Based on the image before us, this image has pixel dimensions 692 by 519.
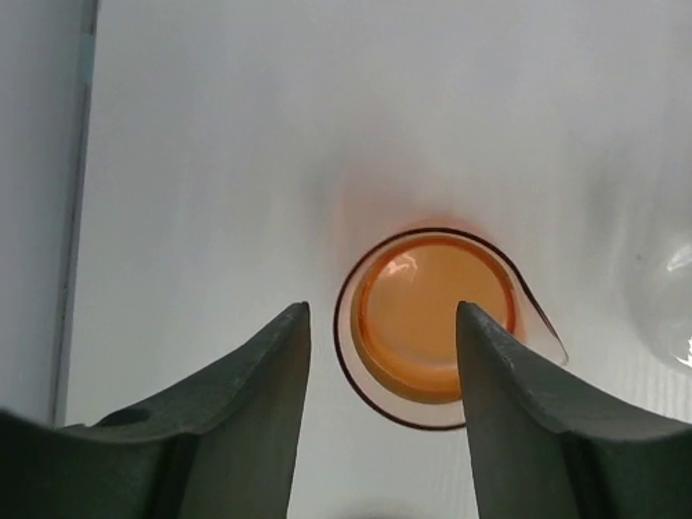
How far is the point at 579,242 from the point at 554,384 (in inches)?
9.17

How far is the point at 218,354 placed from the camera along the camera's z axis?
0.334 meters

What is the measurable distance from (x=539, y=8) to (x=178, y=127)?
0.224 metres

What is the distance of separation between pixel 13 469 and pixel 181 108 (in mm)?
323

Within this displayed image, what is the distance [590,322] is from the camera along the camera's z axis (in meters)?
0.296

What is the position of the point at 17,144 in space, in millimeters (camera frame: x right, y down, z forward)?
(-193, -68, 329)

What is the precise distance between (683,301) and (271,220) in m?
0.241

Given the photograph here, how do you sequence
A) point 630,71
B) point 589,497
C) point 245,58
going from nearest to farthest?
point 589,497 < point 630,71 < point 245,58

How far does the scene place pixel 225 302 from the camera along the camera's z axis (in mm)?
333

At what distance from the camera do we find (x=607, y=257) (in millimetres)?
294

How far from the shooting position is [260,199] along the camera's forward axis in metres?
0.328

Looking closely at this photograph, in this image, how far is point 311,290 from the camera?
0.323m

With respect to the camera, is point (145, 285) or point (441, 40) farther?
point (145, 285)

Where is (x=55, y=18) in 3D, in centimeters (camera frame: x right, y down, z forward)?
(-17.9, -14.9, 34.4)

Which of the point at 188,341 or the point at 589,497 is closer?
the point at 589,497

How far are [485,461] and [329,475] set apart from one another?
23.8cm

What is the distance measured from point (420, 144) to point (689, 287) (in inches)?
6.77

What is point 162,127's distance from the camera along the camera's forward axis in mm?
337

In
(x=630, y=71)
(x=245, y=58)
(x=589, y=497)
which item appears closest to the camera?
(x=589, y=497)

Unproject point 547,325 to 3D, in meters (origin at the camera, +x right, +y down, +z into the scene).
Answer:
(0.115, 0.037, 0.300)

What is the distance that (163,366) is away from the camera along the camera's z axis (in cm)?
34.0

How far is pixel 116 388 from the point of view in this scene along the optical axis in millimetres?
346

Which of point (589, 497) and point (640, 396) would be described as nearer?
point (589, 497)
